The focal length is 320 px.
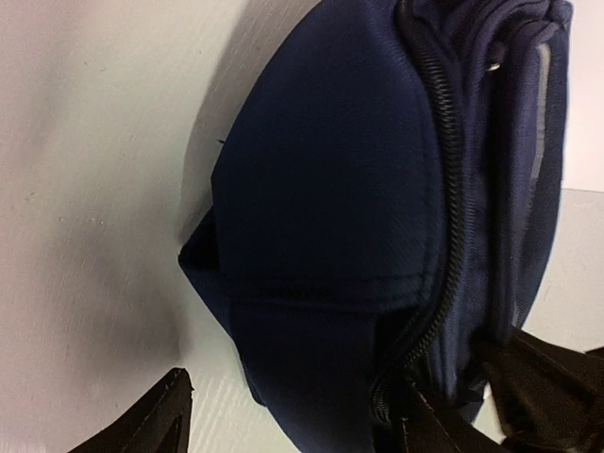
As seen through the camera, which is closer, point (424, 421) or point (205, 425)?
point (424, 421)

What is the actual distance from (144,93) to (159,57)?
1.4 centimetres

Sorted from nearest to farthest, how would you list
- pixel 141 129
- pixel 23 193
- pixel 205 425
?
pixel 23 193 < pixel 141 129 < pixel 205 425

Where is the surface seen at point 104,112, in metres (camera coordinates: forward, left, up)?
(0.078, 0.055, 0.031)

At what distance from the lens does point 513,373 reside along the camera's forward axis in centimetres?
12.9

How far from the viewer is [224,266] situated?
91 millimetres

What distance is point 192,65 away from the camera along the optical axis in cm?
9.5

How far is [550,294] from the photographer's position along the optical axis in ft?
2.061

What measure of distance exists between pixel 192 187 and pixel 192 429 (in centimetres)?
9.5

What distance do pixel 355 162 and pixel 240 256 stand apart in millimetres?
40

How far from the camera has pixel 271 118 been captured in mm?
82

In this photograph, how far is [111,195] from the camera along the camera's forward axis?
8.3 centimetres

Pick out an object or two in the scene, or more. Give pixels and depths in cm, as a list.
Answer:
- zipper [452, 170]: 6.9 cm
- bag [330, 189]: 7.4 cm

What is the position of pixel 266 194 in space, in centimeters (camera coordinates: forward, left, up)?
(8.2, 0.7, 0.7)

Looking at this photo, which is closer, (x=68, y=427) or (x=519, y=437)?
(x=68, y=427)

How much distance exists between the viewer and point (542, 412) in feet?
0.357

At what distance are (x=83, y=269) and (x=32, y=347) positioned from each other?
30 millimetres

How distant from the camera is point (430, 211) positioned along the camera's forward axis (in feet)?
0.231
